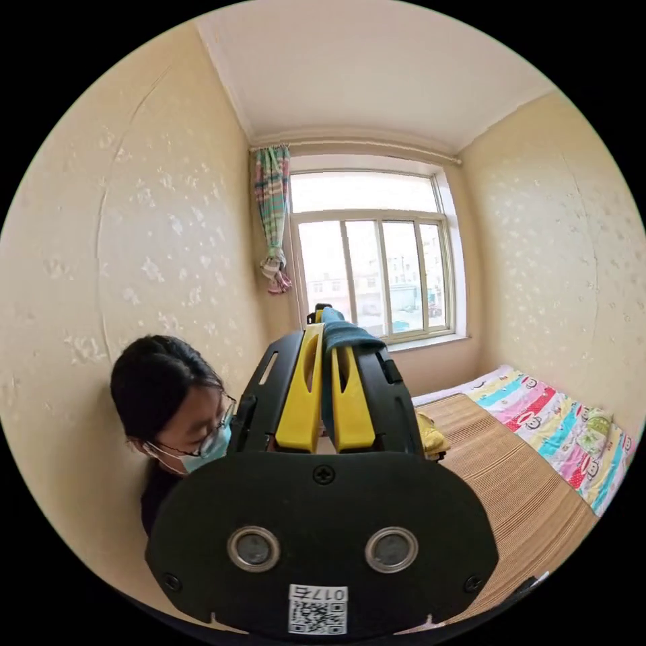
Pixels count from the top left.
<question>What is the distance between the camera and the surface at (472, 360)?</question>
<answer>6.2 feet, roughly.</answer>
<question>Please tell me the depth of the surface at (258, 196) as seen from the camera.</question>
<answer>It's 4.6 feet away.</answer>
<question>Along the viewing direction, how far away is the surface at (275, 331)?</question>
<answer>About 5.7 feet.</answer>
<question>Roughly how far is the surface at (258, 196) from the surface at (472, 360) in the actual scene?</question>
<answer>Approximately 9.7 feet.</answer>
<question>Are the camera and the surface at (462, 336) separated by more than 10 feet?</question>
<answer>nope</answer>
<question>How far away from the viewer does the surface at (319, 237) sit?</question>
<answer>The camera is 6.0 feet from the surface at (319, 237).</answer>
